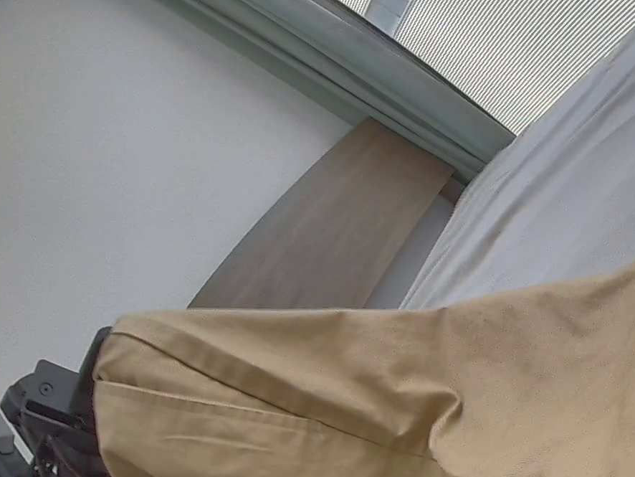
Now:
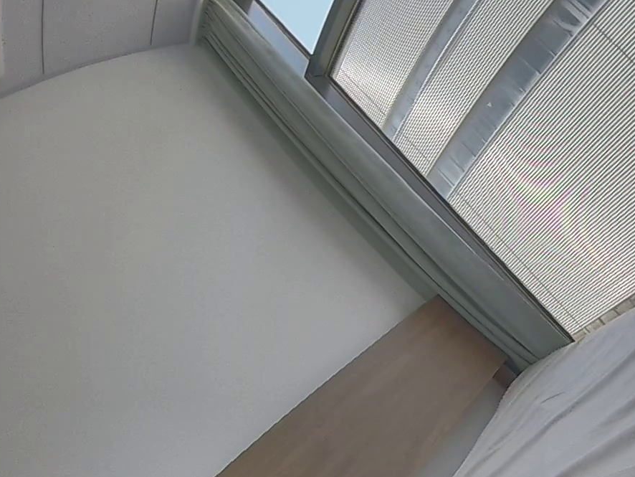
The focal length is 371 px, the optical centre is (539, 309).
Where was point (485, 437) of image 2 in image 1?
[440, 243]
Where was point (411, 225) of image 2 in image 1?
[326, 43]
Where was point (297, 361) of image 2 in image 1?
[228, 209]
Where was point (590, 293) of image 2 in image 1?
[532, 82]
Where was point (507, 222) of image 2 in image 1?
[432, 21]
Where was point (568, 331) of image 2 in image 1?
[515, 132]
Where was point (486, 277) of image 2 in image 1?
[416, 80]
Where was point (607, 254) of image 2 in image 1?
[545, 33]
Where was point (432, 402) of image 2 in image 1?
[379, 221]
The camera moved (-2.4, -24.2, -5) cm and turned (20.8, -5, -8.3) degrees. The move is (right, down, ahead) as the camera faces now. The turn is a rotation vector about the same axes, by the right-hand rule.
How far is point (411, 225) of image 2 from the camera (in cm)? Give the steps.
In image 1: (326, 43)
Lens distortion: too large to triangulate
Depth by eye ≈ 131.9 cm
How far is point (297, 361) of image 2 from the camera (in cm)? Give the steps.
In image 1: (228, 209)
Lens distortion: too large to triangulate
Depth by eye ≈ 107.2 cm
